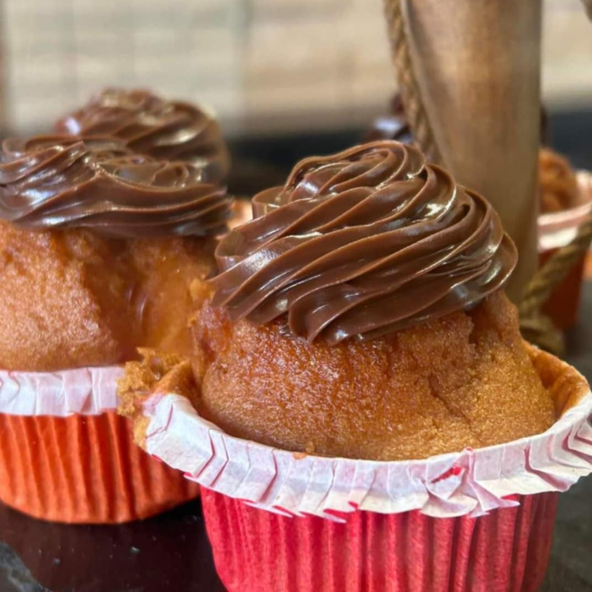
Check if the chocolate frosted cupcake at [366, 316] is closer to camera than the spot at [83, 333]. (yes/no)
Yes
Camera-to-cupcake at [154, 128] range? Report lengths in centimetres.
31
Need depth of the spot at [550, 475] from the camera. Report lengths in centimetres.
20
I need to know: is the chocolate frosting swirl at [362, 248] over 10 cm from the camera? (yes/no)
Yes
